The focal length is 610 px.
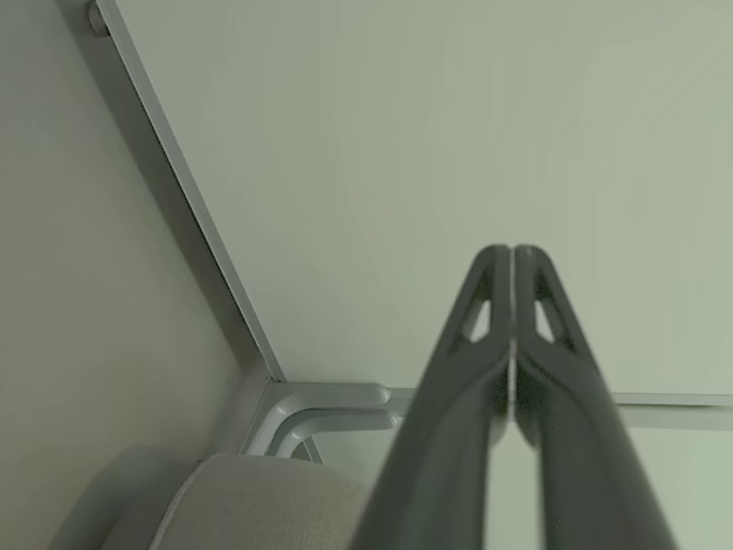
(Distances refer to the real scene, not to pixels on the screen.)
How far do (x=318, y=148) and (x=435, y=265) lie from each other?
20.1cm

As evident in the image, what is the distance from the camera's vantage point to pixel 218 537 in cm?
63.9

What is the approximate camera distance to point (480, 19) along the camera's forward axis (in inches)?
20.59

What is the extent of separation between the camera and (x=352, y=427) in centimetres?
100.8

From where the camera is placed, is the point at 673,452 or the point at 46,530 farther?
the point at 673,452

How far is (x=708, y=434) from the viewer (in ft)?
2.715

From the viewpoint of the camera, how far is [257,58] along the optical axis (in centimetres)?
61.6

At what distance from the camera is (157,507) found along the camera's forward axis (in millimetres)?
694

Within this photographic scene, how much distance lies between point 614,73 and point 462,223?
246mm

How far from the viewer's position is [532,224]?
665mm

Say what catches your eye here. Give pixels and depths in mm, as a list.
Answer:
- pale wall (690, 53): 482 mm

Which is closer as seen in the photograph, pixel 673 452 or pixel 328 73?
pixel 328 73

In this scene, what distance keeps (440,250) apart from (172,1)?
381 mm

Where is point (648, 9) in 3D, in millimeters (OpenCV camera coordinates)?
(243, -233, 469)

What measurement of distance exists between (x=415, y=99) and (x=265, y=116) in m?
0.168

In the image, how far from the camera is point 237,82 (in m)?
0.641

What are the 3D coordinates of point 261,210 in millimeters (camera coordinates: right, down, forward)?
(-121, -79, 755)

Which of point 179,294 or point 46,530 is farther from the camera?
point 179,294
